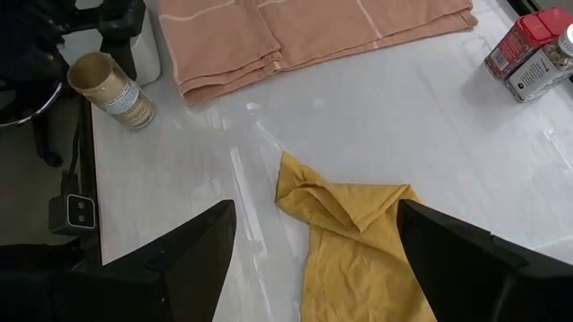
From the jaws, the red-lidded jar @ (538, 28) is off to the right as seen in the photo.
On the horizontal axis of the image, the spice jar @ (546, 70) is positioned relative to the gripper on the right.
